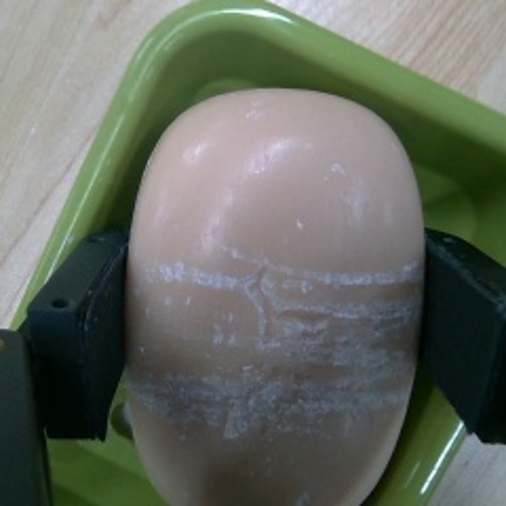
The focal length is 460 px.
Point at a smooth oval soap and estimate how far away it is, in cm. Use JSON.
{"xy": [275, 281], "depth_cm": 6.8}
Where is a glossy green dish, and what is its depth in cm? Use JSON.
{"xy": [226, 47], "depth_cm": 9.8}
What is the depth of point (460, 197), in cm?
11.5
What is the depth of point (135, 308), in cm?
7.8
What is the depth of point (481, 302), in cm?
6.9
